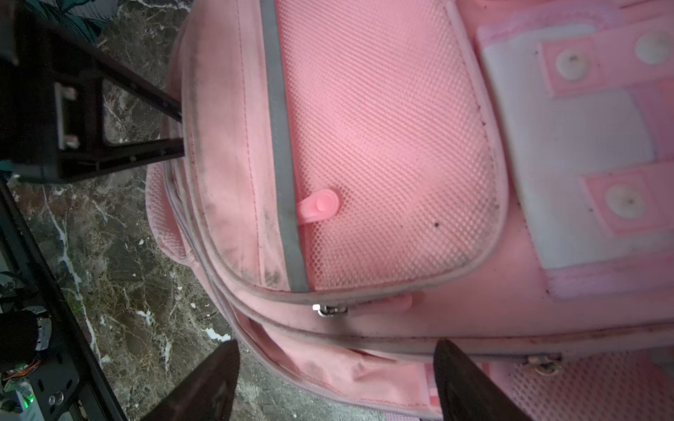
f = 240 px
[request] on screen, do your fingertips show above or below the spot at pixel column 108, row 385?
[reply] above
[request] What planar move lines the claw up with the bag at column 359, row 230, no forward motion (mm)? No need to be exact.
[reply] 13 right; 33 up
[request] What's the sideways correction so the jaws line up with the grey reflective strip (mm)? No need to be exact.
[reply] 22 left
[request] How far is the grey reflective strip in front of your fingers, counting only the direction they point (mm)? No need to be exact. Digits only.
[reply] 49
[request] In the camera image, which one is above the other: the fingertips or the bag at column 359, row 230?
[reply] the bag at column 359, row 230
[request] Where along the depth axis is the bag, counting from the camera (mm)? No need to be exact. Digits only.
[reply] 111
